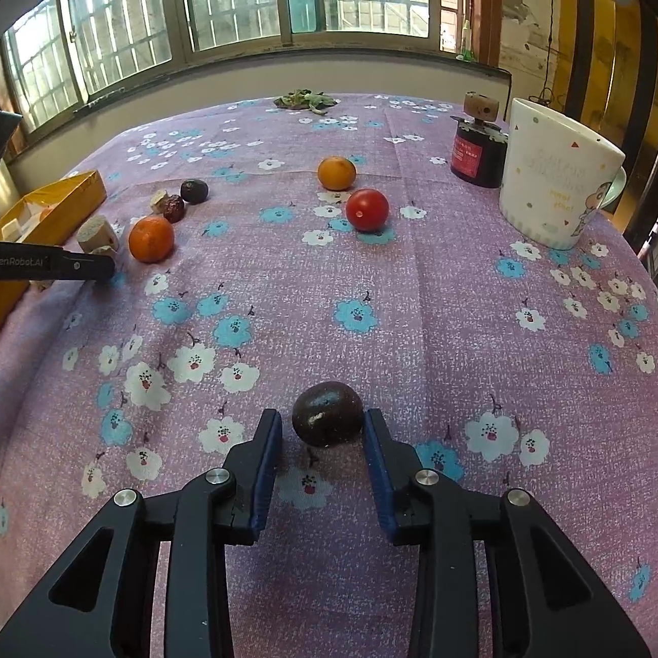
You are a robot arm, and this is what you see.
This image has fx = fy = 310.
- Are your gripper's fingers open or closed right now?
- They are partly open, with a dark round object between the tips.
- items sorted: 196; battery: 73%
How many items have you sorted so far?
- I have sorted 196 items so far.
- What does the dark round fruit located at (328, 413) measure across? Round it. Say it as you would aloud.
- Three centimetres
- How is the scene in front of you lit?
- It is lit by daylight coming through the windows at the back.
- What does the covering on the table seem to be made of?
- Woven fabric
